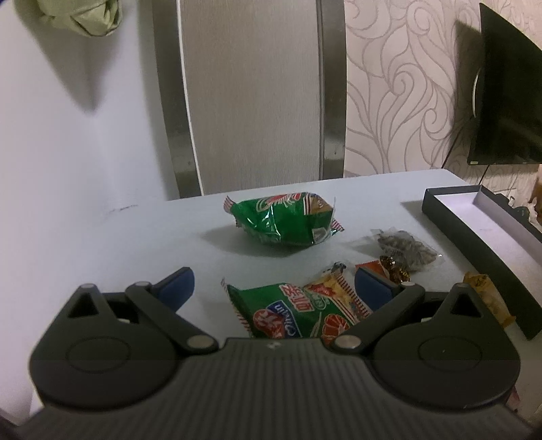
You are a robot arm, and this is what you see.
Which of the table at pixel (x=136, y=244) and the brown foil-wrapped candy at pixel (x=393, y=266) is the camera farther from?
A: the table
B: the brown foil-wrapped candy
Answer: A
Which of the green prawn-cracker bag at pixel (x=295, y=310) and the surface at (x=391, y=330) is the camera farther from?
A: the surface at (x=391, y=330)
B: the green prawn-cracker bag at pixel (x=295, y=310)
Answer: B
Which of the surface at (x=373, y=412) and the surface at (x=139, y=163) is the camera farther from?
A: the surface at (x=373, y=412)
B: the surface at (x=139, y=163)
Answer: B
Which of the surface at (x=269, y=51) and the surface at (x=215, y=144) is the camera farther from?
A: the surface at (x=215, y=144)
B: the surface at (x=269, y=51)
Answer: A
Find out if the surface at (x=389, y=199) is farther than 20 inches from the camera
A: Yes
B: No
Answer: B
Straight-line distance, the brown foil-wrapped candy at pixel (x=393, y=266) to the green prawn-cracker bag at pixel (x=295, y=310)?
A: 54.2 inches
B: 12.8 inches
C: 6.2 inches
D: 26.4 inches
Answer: C
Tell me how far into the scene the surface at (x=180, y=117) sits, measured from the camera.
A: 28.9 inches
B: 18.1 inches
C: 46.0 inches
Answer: B
